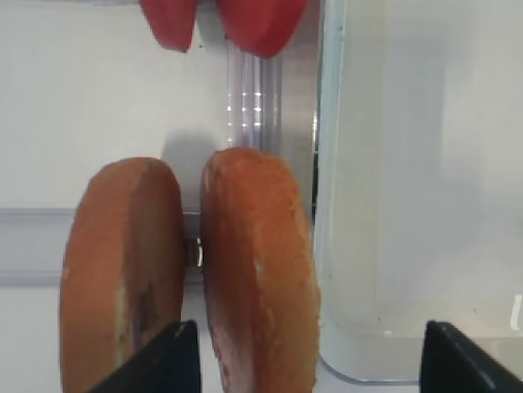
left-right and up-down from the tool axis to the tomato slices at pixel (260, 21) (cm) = 1.4 to the left and 7.1 up
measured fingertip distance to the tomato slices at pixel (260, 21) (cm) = 9.1
